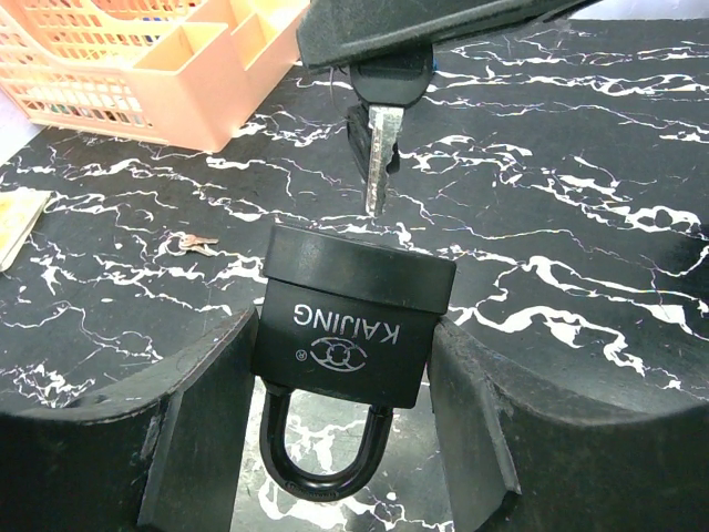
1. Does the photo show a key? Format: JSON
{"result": true}
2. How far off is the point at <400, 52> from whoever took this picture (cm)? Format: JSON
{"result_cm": 13.4}
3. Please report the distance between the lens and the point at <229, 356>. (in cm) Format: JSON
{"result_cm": 10.6}
